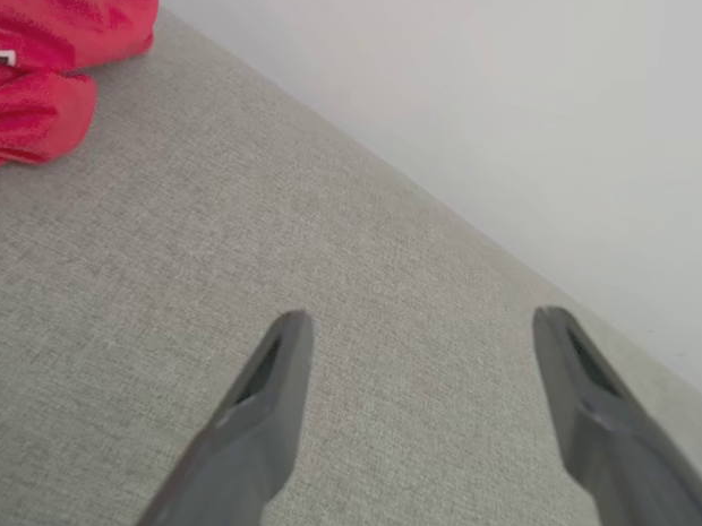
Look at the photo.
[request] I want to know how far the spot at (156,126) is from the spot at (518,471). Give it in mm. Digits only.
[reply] 253
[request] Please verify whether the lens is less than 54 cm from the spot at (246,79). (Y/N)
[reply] Y.
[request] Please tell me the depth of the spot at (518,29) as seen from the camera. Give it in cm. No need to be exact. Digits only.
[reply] 49
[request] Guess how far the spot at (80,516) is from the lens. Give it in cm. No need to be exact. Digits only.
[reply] 18
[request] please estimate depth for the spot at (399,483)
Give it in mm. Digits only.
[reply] 233
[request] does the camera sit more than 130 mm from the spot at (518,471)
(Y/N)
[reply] Y.
